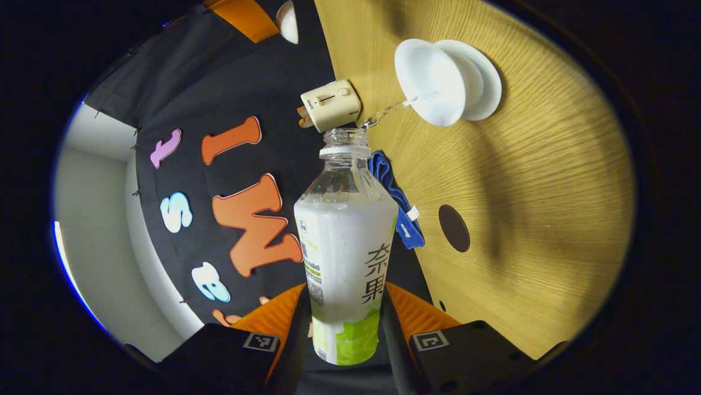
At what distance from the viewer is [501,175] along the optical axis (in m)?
0.15

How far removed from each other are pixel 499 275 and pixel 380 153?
47.1 cm

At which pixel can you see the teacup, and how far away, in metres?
[431,83], 0.134 metres

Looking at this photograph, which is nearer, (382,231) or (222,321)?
(382,231)

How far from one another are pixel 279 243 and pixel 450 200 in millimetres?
571

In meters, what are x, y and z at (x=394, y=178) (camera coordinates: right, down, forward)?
(0.132, -0.065, 0.562)

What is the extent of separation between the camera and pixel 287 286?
25.00 inches

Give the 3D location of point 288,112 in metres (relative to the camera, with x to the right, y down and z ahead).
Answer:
(-0.230, -0.364, 0.640)

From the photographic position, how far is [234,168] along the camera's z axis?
67.7 centimetres

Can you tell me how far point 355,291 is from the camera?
0.09 m

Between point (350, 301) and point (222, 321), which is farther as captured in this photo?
point (222, 321)

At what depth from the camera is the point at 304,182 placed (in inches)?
26.57

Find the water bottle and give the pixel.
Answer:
[346,268]

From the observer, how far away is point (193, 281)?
67.5 cm

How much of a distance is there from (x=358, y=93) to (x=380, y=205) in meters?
0.55

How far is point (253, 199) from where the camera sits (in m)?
0.65

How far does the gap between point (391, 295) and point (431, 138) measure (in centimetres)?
25.6

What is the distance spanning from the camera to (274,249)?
636mm

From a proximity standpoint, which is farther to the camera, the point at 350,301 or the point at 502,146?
the point at 502,146
